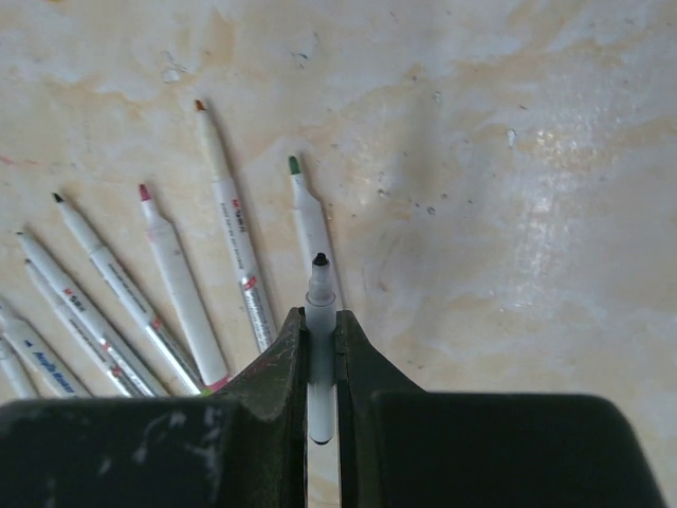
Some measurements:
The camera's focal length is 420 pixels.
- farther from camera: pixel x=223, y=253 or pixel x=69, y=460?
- pixel x=223, y=253
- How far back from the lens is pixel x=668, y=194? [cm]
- 14.4 cm
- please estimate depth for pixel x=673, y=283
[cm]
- 15.4 cm
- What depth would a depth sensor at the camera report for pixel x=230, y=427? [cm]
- 3.2 cm
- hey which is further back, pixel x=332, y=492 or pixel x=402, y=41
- pixel x=332, y=492
